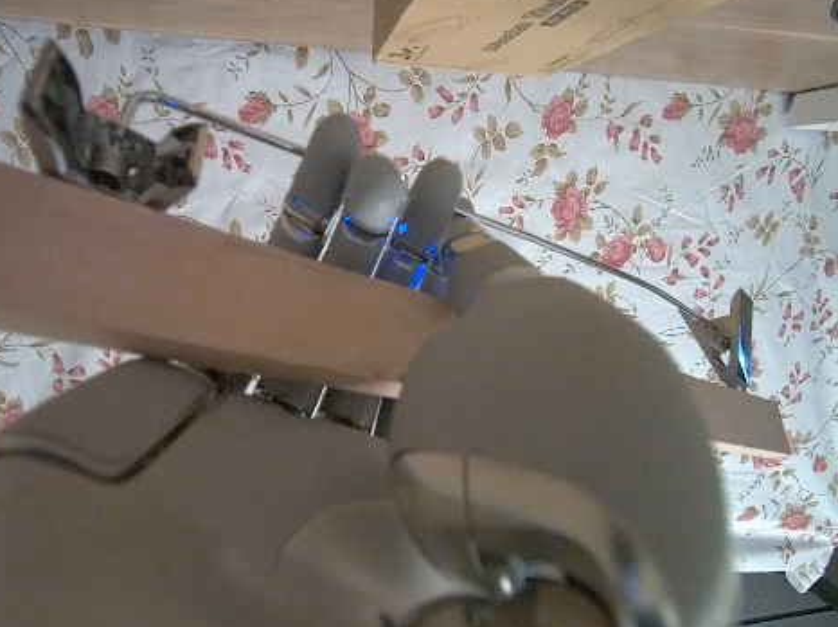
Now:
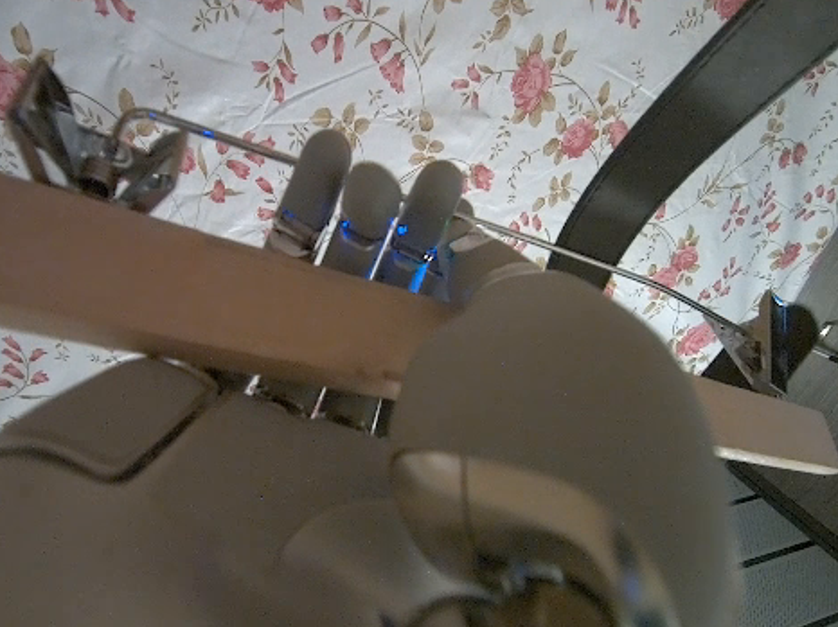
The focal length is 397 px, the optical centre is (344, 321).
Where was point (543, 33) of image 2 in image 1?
[576, 169]
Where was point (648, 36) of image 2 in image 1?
[671, 169]
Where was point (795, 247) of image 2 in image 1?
out of view
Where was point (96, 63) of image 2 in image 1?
[216, 201]
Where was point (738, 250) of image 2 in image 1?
[802, 356]
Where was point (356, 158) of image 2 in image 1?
hidden
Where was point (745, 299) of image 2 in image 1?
[823, 407]
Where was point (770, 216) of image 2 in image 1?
[830, 322]
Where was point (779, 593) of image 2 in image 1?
out of view
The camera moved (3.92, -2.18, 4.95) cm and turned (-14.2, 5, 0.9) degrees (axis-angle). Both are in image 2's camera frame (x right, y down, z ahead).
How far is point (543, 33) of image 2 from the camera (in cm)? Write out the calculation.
Same point in image 1: (576, 169)
Lens distortion: small, but non-square pixels can throw off triangulation
Depth ~ 48.1 cm
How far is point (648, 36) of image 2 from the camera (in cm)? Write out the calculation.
Same point in image 1: (671, 169)
Lens distortion: small, but non-square pixels can throw off triangulation
Depth ~ 50.8 cm
